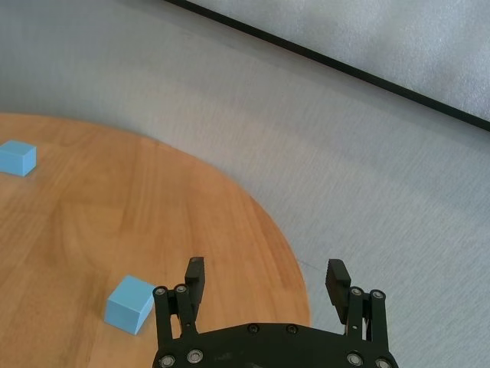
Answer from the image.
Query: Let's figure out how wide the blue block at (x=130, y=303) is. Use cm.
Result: 3.5
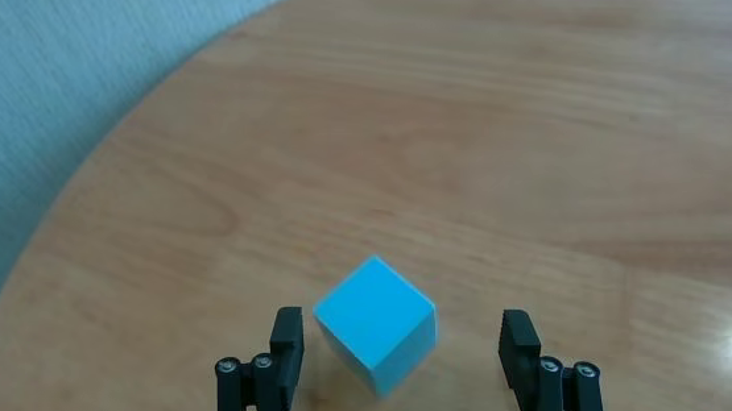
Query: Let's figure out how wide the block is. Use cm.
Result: 4.1
